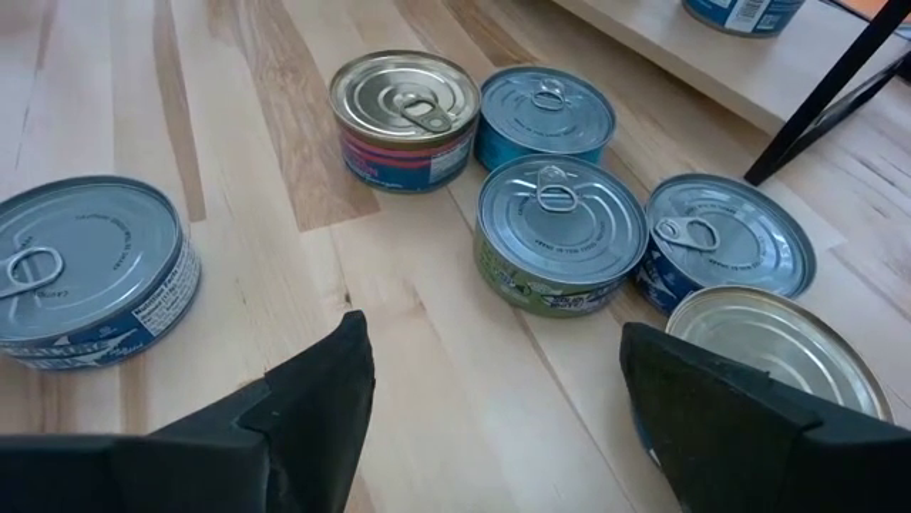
**Question:** The thin black rod located at (840, 86) is on the left or the right of the end effector? Reply in plain English.
**Answer:** That's right.

**Question:** State the up/down offset of the thin black rod located at (840, 86) from the gripper's pointing line in the gripper's own frame. Reply in plain English.
**Answer:** Approximately 5.7 cm up.

**Question:** distance camera the thin black rod located at (840, 86)
Reply in plain English.
**Answer:** Looks like 24.4 cm.

